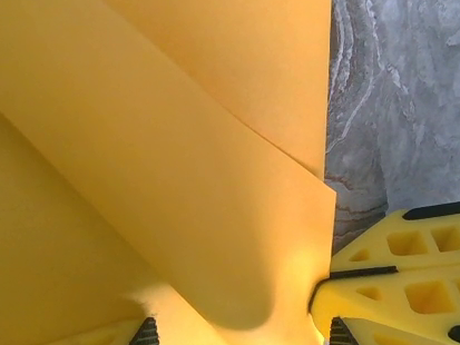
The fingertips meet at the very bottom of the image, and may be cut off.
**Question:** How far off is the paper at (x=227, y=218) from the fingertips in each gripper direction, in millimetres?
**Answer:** Left by 3 mm, up by 26 mm, forward by 7 mm

